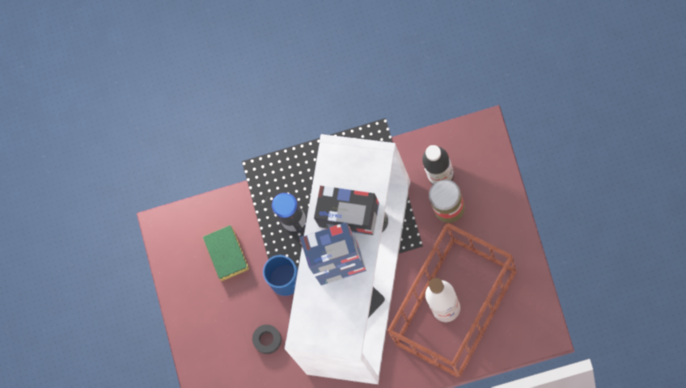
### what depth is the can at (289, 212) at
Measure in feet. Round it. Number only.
15

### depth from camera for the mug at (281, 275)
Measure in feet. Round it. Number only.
16

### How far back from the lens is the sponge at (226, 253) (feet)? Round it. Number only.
16

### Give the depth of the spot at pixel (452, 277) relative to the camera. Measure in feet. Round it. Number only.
16

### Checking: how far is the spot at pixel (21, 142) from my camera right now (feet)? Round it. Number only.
19

